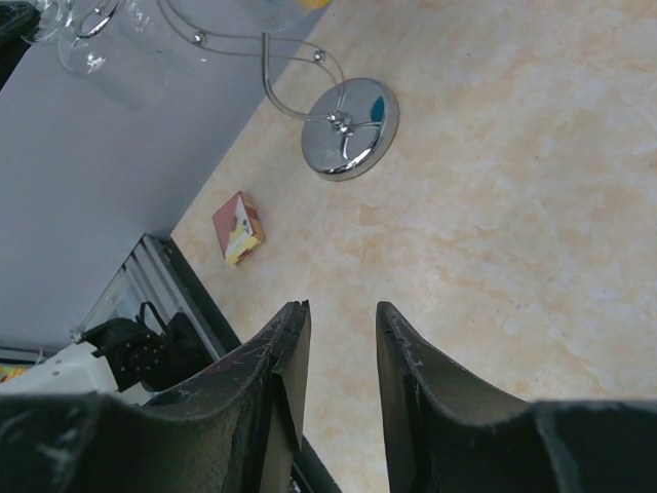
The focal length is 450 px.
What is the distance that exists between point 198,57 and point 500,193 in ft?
1.73

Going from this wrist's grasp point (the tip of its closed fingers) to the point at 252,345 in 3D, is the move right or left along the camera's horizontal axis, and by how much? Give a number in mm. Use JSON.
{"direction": "left", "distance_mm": 21}

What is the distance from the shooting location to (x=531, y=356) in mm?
393

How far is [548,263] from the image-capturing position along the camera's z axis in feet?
1.34

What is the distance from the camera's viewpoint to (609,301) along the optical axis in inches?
14.52

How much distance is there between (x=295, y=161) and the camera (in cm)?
65.6

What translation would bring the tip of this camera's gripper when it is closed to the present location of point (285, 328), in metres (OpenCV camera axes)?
(-0.015, -0.001, -0.034)

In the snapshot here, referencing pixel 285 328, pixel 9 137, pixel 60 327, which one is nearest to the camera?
pixel 285 328

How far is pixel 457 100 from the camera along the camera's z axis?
1.718ft

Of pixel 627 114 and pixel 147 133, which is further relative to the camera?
pixel 147 133

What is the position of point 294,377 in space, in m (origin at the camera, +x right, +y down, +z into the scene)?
(-0.008, 0.030, 0.102)

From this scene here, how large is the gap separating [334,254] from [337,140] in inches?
6.05

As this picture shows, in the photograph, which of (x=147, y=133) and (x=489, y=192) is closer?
(x=489, y=192)

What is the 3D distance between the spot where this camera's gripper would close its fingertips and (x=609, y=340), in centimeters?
32.0

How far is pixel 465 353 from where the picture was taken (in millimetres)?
428

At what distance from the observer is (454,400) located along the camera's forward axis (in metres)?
0.07

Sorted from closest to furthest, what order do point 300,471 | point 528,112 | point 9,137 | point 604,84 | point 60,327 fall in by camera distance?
point 604,84 → point 528,112 → point 300,471 → point 9,137 → point 60,327

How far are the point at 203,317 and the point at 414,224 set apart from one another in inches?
14.07

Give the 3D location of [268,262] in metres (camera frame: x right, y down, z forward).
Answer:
(-0.083, 0.022, 0.625)

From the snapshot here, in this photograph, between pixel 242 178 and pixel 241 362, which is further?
pixel 242 178

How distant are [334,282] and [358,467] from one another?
20.8 centimetres

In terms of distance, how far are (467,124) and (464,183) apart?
0.07m

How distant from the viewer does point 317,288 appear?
1.841ft

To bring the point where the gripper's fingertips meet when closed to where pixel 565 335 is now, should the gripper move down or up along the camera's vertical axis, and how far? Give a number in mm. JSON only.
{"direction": "down", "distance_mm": 57}

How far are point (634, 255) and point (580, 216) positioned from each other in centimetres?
5.8

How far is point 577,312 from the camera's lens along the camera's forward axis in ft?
1.25

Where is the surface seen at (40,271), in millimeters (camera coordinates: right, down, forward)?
(-482, 42, 763)
